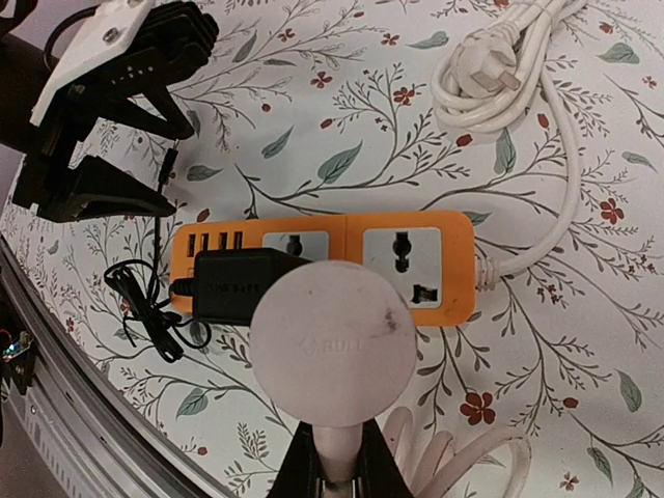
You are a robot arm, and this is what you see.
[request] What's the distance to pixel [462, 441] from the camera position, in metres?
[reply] 0.149 metres.
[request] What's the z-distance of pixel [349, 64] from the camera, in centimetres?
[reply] 21.3 centimetres.
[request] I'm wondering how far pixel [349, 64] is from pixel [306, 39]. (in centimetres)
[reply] 4.7 centimetres.
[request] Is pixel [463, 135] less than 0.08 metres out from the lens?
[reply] No.
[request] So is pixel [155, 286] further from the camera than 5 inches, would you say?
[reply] Yes.
